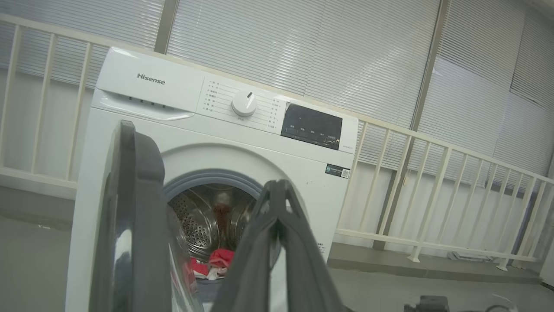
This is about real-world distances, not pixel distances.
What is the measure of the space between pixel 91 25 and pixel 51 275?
127.8 centimetres

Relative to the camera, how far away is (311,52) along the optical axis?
1353 millimetres

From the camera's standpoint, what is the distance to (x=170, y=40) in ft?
3.95

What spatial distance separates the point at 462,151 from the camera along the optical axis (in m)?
1.57

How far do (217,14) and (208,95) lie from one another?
111.0cm

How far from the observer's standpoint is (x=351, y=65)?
4.631 ft

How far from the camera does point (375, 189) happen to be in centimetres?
161.5

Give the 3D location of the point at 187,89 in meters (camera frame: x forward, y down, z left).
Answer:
(0.436, -0.163, 0.192)

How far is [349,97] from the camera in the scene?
1447 mm

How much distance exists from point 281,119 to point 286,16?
3.837 ft

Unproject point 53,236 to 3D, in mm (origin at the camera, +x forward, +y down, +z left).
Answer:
(1034, 361, 1180)

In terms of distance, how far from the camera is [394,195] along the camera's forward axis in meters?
1.63

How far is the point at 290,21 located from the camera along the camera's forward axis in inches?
51.08

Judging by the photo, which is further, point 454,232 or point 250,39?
point 454,232

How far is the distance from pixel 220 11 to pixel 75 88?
90.0 centimetres

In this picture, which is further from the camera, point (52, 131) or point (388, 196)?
point (388, 196)

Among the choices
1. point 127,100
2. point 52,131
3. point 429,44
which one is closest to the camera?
point 127,100

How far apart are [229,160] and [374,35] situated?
4.903 ft

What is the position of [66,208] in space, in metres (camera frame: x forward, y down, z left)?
(1.169, 0.236, 1.243)

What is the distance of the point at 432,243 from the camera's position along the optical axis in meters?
1.72

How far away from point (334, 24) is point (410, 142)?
1.01 m

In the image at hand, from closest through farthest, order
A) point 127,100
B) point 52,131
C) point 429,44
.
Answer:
point 127,100 → point 52,131 → point 429,44
